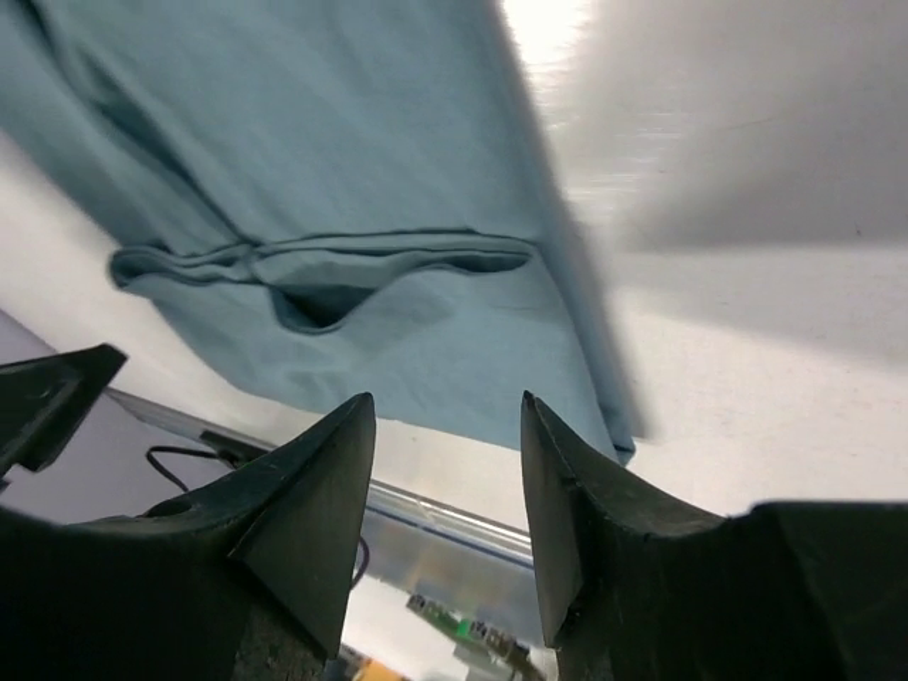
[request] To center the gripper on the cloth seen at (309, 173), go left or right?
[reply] left
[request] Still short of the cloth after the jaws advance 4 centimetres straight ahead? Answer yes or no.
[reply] yes
